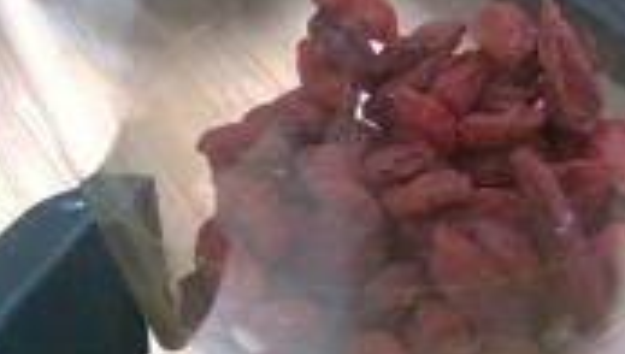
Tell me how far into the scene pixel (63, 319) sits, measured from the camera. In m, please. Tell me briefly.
The z-distance from the camera to pixel (63, 319) is 0.077 metres.
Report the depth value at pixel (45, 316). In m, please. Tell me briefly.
The estimated depth of pixel (45, 316) from the camera is 0.074 metres.
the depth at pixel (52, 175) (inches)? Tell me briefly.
Pixel (52, 175) sits 6.7 inches from the camera.
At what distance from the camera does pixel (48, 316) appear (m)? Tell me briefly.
From the lens, pixel (48, 316) is about 0.075 metres away.
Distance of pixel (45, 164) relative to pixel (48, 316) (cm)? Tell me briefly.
A straight line from pixel (48, 316) to pixel (45, 164) would be 10.5 centimetres long.
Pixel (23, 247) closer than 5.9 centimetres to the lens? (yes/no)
no
